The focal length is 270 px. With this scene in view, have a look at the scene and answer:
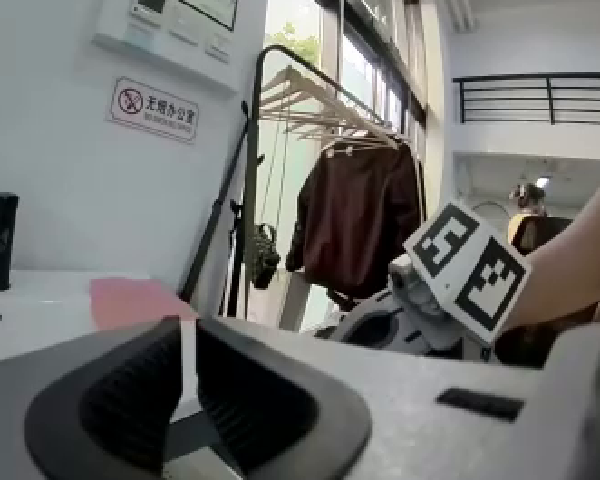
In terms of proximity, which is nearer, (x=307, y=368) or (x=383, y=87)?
(x=307, y=368)

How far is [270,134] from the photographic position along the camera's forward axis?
123.0cm

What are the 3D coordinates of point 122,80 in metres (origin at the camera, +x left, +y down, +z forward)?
(0.390, -0.373, 0.468)

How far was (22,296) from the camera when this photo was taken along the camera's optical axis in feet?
1.04

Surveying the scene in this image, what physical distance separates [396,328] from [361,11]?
2.69 metres

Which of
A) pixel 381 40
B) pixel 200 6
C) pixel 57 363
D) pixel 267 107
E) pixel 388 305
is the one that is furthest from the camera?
pixel 381 40

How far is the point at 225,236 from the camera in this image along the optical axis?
805 millimetres

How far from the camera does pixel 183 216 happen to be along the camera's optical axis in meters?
0.71

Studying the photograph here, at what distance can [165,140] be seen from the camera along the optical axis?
0.61 m

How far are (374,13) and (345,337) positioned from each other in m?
3.03

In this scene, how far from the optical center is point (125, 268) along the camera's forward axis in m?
0.59

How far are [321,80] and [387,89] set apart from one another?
7.065 ft

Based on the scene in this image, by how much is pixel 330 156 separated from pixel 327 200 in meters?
0.23

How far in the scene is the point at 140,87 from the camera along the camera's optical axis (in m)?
0.51

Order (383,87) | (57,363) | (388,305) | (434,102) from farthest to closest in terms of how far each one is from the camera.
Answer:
1. (434,102)
2. (383,87)
3. (388,305)
4. (57,363)

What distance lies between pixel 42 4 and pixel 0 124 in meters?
0.29

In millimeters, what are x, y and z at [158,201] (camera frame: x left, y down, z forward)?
(355, -91, 631)

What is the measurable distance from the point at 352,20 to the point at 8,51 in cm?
248.0

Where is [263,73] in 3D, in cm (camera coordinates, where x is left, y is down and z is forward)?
(8.4, -52.9, 78.1)

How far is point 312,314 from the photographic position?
2.37m

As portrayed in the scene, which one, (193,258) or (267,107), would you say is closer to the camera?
(193,258)

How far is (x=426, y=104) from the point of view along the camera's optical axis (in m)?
4.23

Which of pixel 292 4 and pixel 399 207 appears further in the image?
pixel 292 4
